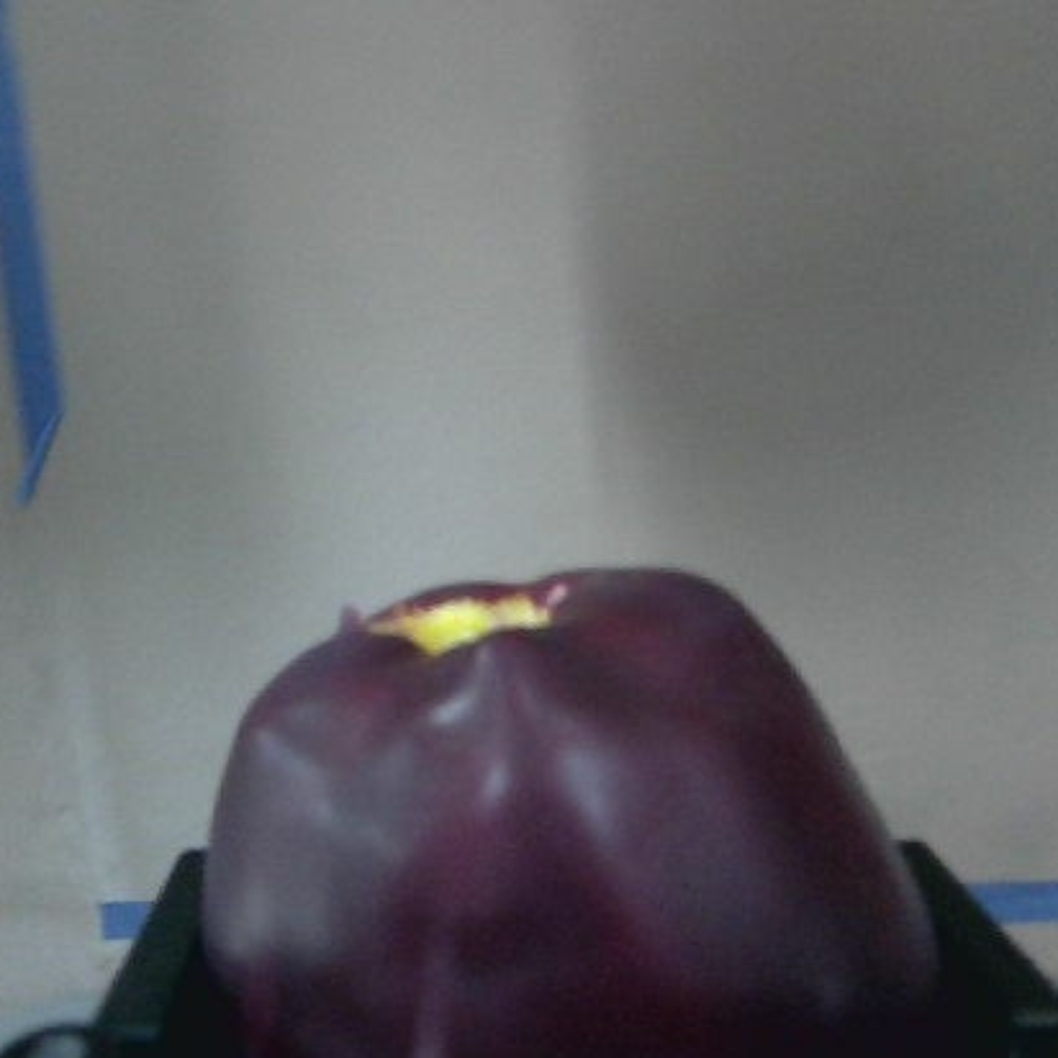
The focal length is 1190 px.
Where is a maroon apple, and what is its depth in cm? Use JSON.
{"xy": [548, 823], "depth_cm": 12.3}
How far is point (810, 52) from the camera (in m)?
0.264
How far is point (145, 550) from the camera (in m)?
0.301
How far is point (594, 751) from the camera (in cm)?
12.7
